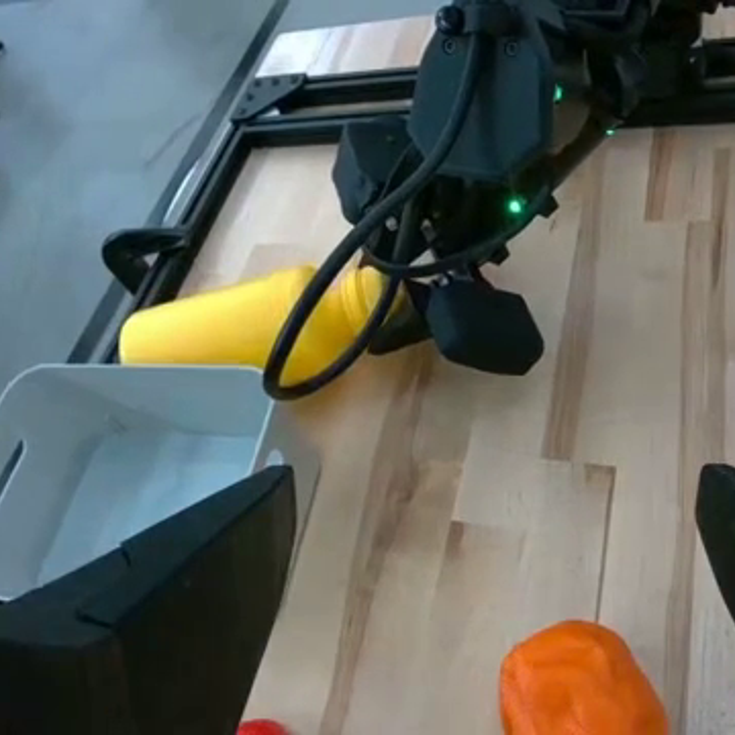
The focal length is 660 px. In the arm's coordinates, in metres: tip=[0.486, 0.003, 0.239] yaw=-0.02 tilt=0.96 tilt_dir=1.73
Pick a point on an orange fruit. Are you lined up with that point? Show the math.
Orange fruit: pixel (582, 680)
Where the gripper would land if it went straight down: (587, 676)
Offset right in the image: about -0.002 m
Offset up in the image: about -0.002 m
Image right, in the arm's axes = (cos(yaw), sin(yaw)) = (cos(-0.02), sin(-0.02)) = (1.000, -0.020)
Image up, in the arm's axes = (-sin(yaw), cos(yaw)) = (0.020, 1.000)
Move = offset right * image right + offset up * image up = -0.002 * (1.000, -0.020) + (-0.002) * (0.020, 1.000) = (-0.002, -0.002) m
Goal = tip + move = (0.486, 0.003) + (-0.002, -0.002) = (0.484, 0.001) m
Length of the move = sqrt((-0.002)^2 + (-0.002)^2) = 0.003 m
Lined up (within 0.02 m)? 0.003 < 0.02, so yes
